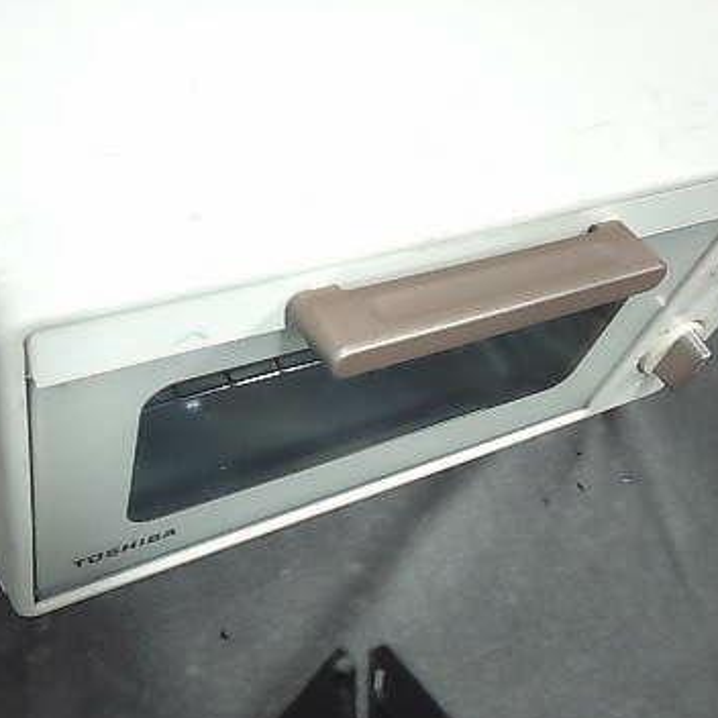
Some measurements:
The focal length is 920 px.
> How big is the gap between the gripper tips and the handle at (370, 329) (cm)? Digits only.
14.8
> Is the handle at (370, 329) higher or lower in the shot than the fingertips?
higher
